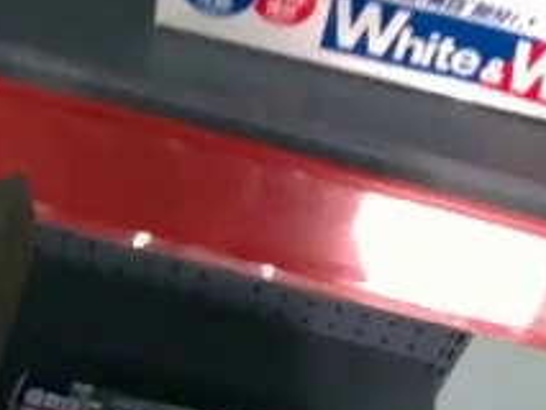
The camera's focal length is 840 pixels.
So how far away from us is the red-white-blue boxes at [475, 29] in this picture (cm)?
27.7 cm
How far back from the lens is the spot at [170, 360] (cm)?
68.6 cm
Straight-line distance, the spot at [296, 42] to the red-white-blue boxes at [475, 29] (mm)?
60 mm
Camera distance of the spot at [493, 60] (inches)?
11.2 in
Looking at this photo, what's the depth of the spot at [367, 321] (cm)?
72.4 cm
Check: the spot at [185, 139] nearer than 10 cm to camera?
No
